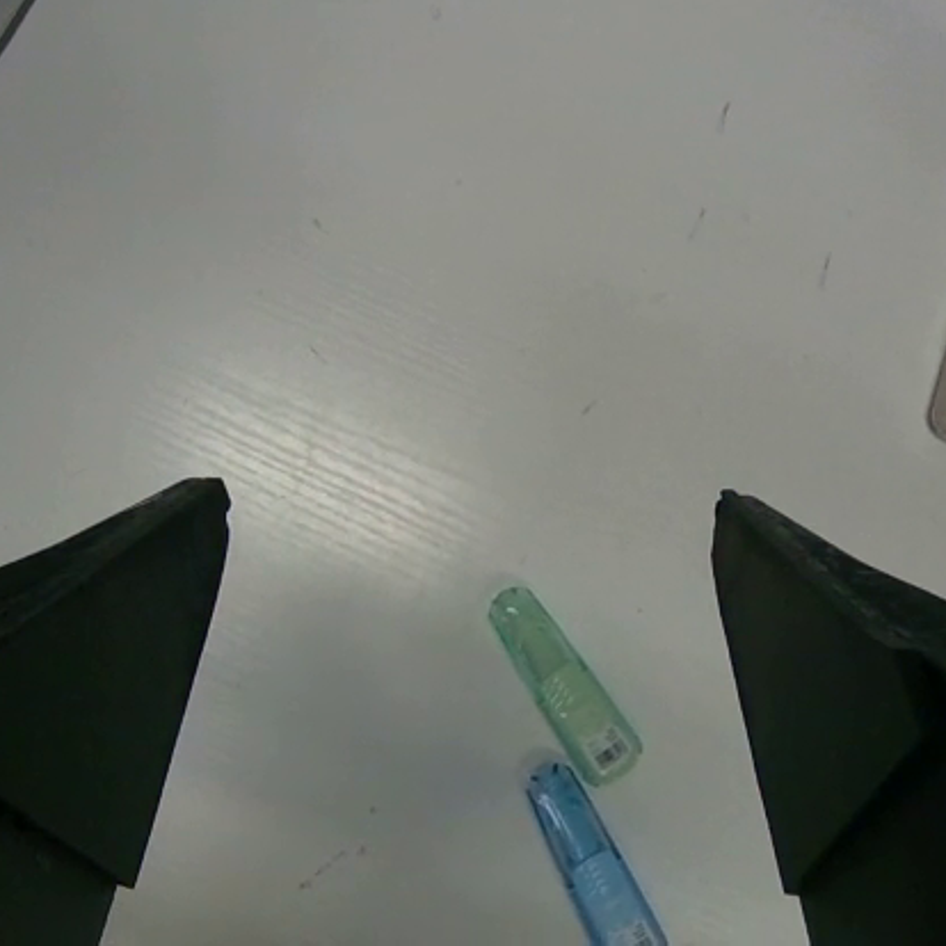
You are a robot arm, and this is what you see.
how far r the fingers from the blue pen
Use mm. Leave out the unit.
260

